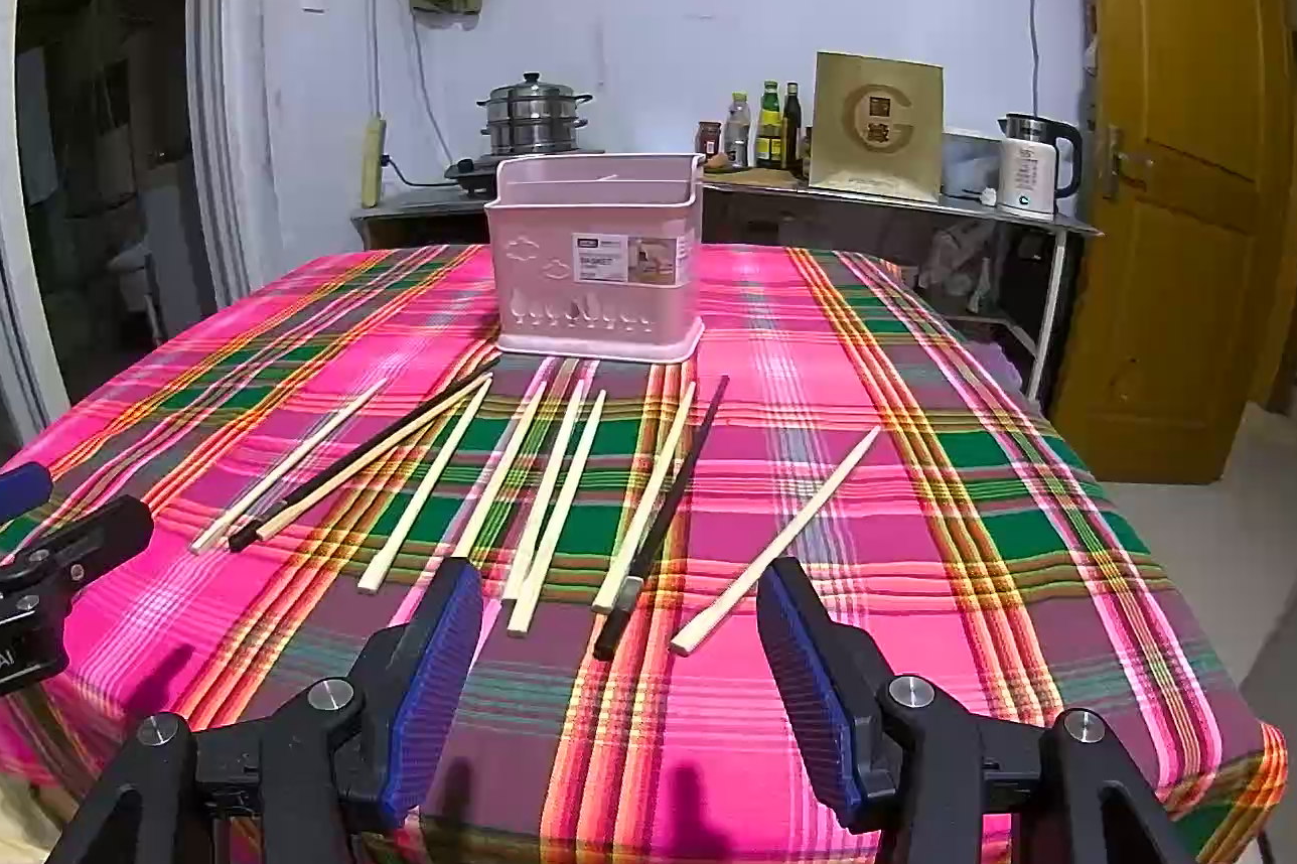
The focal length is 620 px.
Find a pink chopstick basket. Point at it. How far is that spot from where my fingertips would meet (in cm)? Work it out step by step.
Where the fingertips would meet: pixel (620, 588), depth ≈ 12.9 cm
Pink chopstick basket: pixel (594, 239), depth ≈ 40.3 cm
Forward = object depth - fingertip depth = 40.3 - 12.9 = 27.4 cm
Right of the fingertips ≈ -1.5 cm
Down from the fingertips ≈ -15.5 cm
Distance = √(forward² + right² + down²) = √(27.4² + (-1.5)² + (-15.5)²) = 31.5 cm
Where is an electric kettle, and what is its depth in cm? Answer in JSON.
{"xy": [1030, 157], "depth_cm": 105.2}
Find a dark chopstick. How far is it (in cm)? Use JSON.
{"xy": [247, 534], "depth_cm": 25.8}
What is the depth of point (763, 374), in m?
0.40
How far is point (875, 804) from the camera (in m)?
0.06
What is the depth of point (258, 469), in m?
0.31
